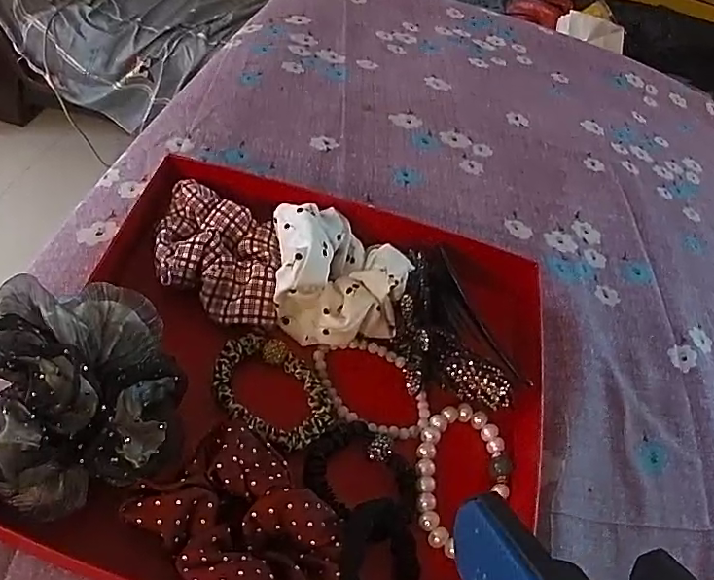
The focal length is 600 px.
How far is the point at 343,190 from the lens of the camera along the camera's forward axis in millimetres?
419

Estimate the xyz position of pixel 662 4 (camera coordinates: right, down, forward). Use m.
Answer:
(0.767, -0.661, 1.173)

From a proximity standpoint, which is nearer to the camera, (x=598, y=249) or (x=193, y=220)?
(x=193, y=220)

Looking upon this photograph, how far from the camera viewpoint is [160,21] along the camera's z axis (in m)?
1.28

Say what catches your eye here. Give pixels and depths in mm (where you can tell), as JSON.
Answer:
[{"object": "pearl bracelet", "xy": [443, 453]}, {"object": "dark red polka-dot scrunchie", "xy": [253, 535], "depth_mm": 228}, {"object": "white dotted scrunchie", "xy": [331, 277], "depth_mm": 325}, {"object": "grey gauzy scrunchie", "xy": [68, 399], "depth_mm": 201}, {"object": "leopard-print hair band", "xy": [267, 389]}, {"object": "black hair tie", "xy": [379, 564]}]

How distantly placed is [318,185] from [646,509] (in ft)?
0.98

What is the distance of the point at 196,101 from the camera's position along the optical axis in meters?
0.45

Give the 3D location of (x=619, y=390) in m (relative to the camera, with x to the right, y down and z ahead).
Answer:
(0.170, 0.059, 0.351)

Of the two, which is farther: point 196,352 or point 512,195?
point 512,195

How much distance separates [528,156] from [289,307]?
29.6cm

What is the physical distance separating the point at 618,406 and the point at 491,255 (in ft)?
0.40

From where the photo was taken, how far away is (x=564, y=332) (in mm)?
369

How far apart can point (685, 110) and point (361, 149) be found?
1.589 ft

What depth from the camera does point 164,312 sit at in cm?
30.6

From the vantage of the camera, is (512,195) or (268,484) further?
(512,195)

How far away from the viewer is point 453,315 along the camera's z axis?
31.0 centimetres

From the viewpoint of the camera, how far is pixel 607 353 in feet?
1.21

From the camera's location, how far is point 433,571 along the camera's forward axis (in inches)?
9.97
